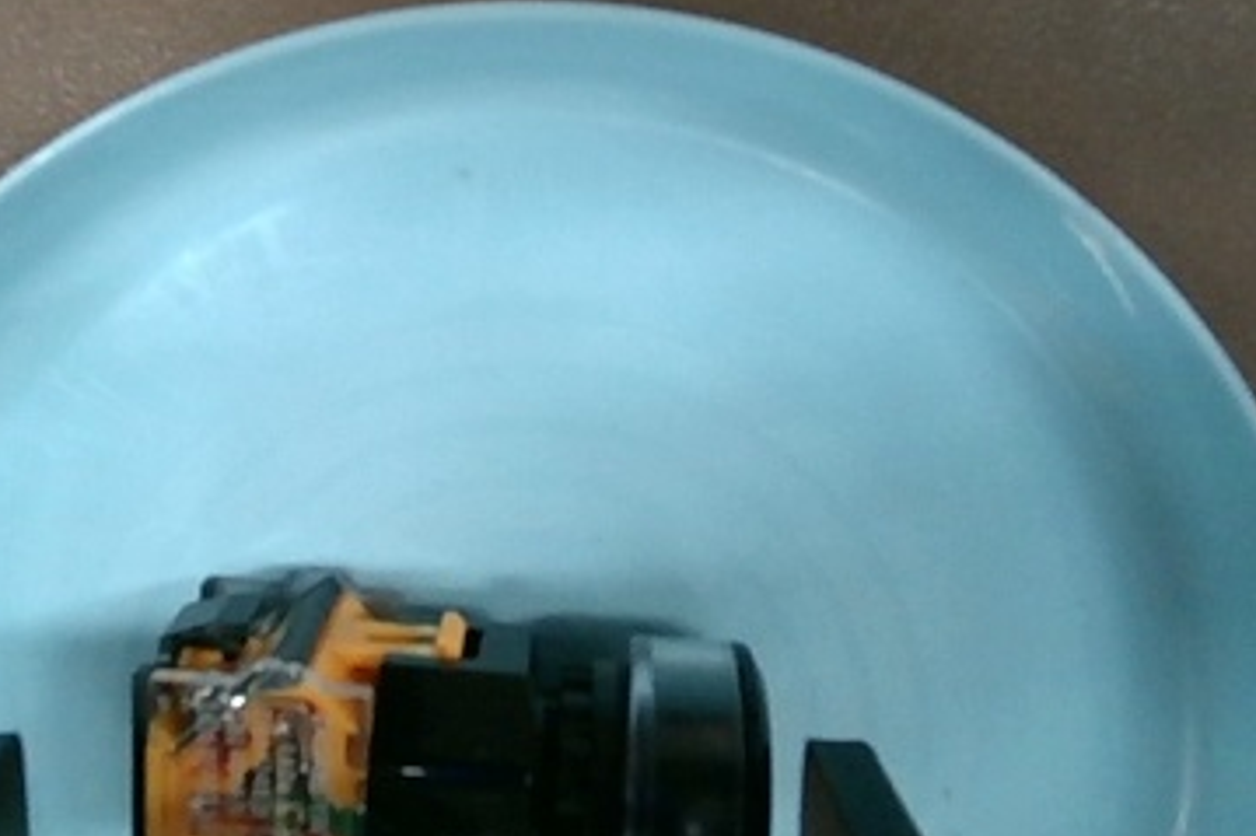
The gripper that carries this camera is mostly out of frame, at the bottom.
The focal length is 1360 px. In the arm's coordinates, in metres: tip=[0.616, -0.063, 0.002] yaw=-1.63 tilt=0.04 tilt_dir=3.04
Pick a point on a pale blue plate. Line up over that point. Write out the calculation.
Pale blue plate: pixel (523, 295)
Where the gripper would land: (412, 818)
Offset right in the image ~ 0.015 m
Offset up in the image ~ 0.064 m
Image right, in the arm's axes = (cos(yaw), sin(yaw)) = (cos(-1.63), sin(-1.63)) = (-0.059, -0.998)
Image up, in the arm's axes = (-sin(yaw), cos(yaw)) = (0.998, -0.059)
Move = offset right * image right + offset up * image up = 0.015 * (-0.059, -0.998) + 0.064 * (0.998, -0.059) = (0.063, -0.019) m
Goal = tip + move = (0.616, -0.063) + (0.063, -0.019) = (0.679, -0.082) m
Distance to move = sqrt(0.063**2 + (-0.019)**2) = 0.066 m
Already lined up (within 0.02 m)? 0.066 >= 0.02, so no
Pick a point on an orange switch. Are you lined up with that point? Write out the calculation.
Orange switch: pixel (316, 795)
Where the gripper would land: (412, 818)
Offset right in the image ~ -0.007 m
Offset up in the image ~ 0.016 m
Image right, in the arm's axes = (cos(yaw), sin(yaw)) = (cos(-1.63), sin(-1.63)) = (-0.059, -0.998)
Image up, in the arm's axes = (-sin(yaw), cos(yaw)) = (0.998, -0.059)
Move = offset right * image right + offset up * image up = -0.007 * (-0.059, -0.998) + 0.016 * (0.998, -0.059) = (0.016, 0.006) m
Goal = tip + move = (0.616, -0.063) + (0.016, 0.006) = (0.632, -0.057) m
Distance to move = sqrt(0.016**2 + 0.006**2) = 0.017 m
Lined up (within 0.02 m)? 0.017 < 0.02, so yes
